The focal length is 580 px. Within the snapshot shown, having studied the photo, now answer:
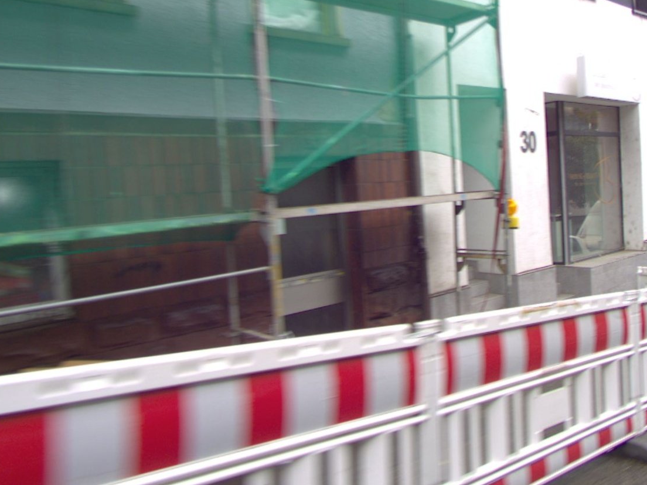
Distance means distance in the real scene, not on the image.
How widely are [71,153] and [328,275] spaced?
9.79 ft

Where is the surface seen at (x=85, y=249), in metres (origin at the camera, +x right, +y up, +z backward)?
(-1.67, -0.05, -4.20)

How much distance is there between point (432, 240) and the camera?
23.2ft

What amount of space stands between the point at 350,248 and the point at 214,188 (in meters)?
2.03

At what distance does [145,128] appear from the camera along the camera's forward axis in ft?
15.6

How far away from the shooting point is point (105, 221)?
4.07 meters

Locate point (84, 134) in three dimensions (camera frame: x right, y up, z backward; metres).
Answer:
(-1.80, 0.79, -4.47)

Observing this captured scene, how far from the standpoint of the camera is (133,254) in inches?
192

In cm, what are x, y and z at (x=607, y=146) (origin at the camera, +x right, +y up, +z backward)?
(559, 181, -1115)

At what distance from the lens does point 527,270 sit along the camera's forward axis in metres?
8.23

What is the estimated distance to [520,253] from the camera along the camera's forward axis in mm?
8222

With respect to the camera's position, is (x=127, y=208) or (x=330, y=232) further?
(x=330, y=232)

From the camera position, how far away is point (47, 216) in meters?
4.79

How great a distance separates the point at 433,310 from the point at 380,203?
6.79 ft

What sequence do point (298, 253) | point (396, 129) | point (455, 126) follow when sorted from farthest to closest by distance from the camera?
point (298, 253)
point (455, 126)
point (396, 129)

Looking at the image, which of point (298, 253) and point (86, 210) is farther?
point (298, 253)

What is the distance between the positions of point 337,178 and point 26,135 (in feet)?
10.6

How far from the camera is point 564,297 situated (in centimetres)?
928

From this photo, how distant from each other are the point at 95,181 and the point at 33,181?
21.0 inches

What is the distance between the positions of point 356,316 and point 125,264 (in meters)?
2.76

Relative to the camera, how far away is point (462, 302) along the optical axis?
23.1 feet

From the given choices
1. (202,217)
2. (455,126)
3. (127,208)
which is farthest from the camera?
(455,126)

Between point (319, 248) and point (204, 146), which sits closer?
point (204, 146)
